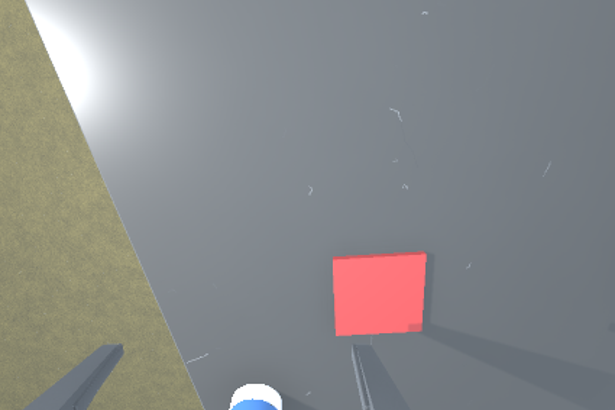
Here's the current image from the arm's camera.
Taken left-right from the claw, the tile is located 89 millimeters right.
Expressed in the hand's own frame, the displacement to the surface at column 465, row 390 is 176 millimeters right, 139 millimeters down and 104 millimeters forward.
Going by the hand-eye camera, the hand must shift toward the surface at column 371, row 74 up.
